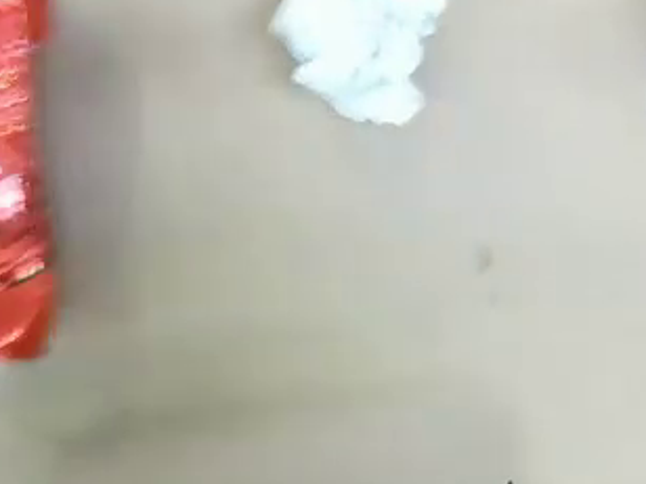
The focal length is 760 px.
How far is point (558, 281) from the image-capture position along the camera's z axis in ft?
0.901

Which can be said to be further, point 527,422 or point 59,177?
point 527,422

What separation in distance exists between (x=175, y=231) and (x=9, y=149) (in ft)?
0.224

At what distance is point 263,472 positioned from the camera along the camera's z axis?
27.0cm

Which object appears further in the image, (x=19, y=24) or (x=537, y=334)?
(x=537, y=334)

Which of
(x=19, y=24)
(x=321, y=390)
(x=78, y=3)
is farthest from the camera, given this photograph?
(x=321, y=390)

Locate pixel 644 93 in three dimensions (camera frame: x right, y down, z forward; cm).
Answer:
(12.3, -5.8, 27.1)

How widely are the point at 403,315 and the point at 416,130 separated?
0.065 meters

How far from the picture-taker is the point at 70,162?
250 mm

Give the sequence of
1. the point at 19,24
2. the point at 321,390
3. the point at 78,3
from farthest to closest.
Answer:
the point at 321,390
the point at 78,3
the point at 19,24

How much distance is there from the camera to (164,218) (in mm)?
257

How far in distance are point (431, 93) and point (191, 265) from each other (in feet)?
0.336

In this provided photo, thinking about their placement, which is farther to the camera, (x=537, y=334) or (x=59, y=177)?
(x=537, y=334)

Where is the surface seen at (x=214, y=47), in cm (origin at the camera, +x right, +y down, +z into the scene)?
(-3.5, -6.7, 25.3)

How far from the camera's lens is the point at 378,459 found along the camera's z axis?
0.275 m

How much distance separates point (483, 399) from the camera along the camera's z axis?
0.907ft

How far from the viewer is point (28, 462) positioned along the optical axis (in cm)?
26.0

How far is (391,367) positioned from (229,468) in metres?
0.070

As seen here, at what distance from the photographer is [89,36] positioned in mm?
247

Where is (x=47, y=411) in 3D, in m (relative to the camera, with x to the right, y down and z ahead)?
(-0.100, 0.061, 0.259)

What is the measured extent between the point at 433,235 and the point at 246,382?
84 mm

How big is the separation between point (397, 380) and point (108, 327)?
0.105 metres

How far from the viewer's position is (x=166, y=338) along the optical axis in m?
0.261
